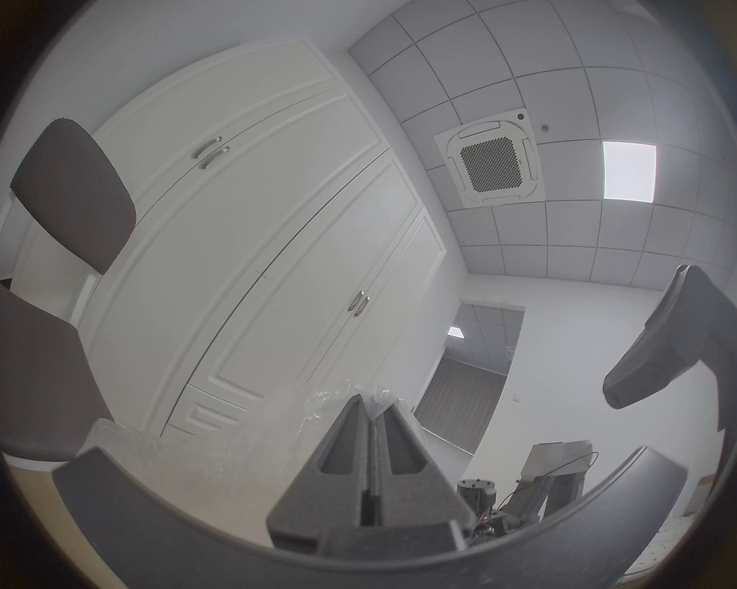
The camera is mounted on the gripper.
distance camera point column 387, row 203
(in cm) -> Roughly 92.8 centimeters
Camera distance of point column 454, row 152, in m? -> Roughly 1.592 meters
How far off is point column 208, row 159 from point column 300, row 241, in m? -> Roughly 0.415 meters
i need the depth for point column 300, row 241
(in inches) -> Roughly 26.7 inches
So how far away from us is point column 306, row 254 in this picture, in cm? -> Roughly 69.8 centimeters
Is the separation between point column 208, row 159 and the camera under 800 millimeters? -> Yes
